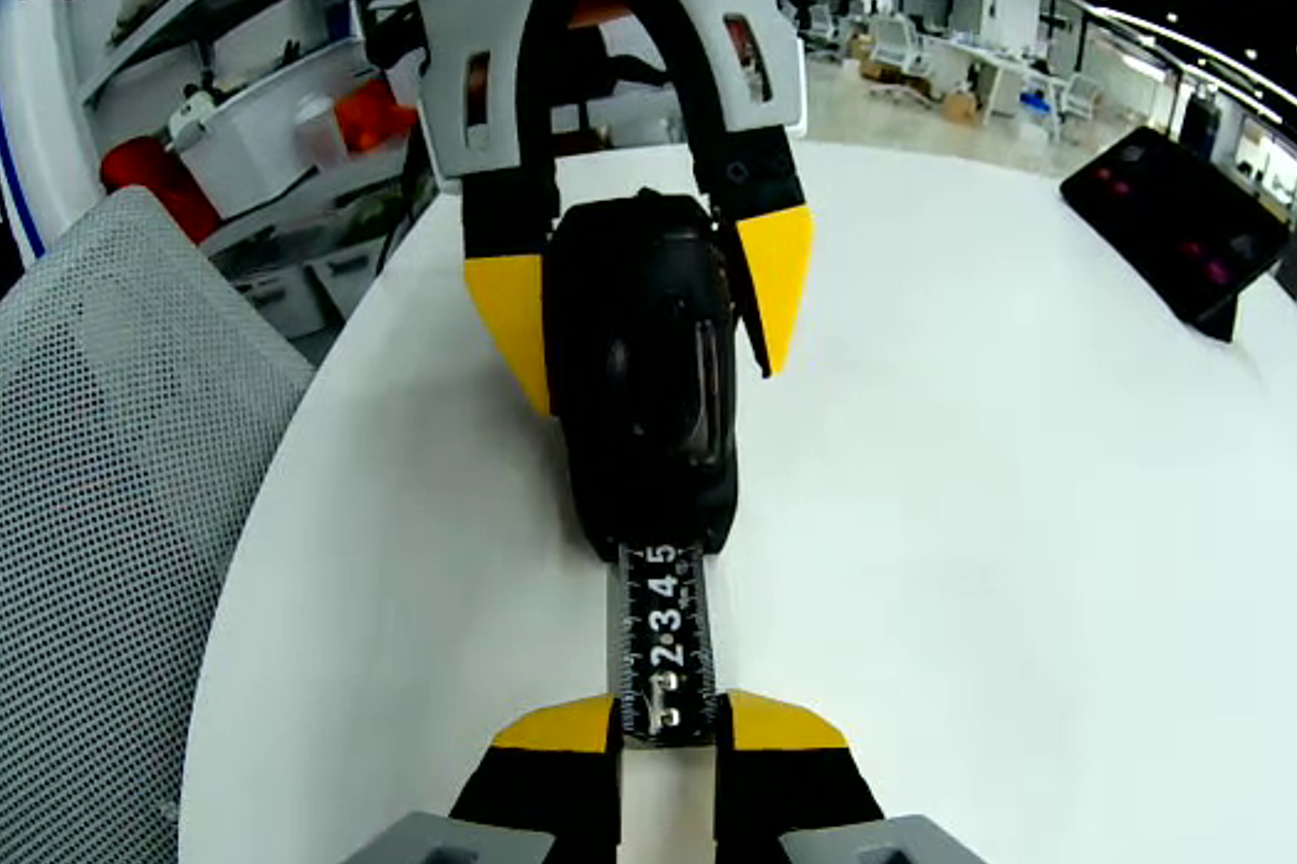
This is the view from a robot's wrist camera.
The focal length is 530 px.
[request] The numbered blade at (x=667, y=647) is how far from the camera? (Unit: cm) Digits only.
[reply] 12.5
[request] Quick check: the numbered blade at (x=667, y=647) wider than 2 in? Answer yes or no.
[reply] no
